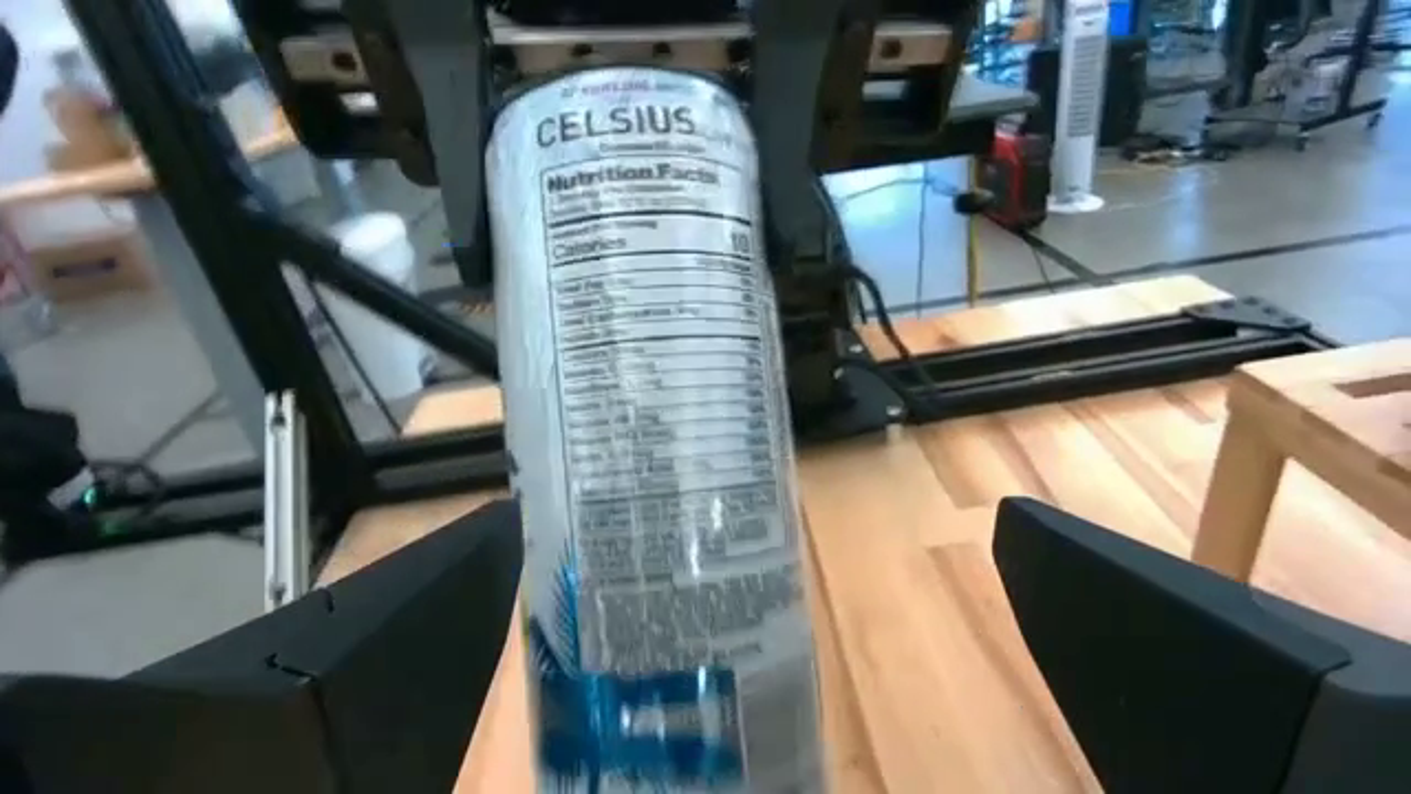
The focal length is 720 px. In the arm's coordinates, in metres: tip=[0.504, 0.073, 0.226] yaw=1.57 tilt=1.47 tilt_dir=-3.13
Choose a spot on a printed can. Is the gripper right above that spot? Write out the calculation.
Printed can: at (640, 420)
Where the gripper would land: (793, 687)
Error right in the image ≈ -0.019 m
Error up in the image ≈ 0.021 m
Image right, in the arm's axes = (cos(yaw), sin(yaw)) = (cos(1.57), sin(1.57)) = (0.001, 1.000)
Image up, in the arm's axes = (-sin(yaw), cos(yaw)) = (-1.000, 0.001)
Move = error right × image right + error up × image up = -0.019 × (0.001, 1.000) + 0.021 × (-1.000, 0.001) = (-0.021, -0.019) m
Target = tip + move = (0.504, 0.073) + (-0.021, -0.019) = (0.483, 0.054) m
Distance to move = √((-0.021)² + (-0.019)²) = 0.028 m
Lined up (within 0.02 m)? 0.028 ≥ 0.02, so no
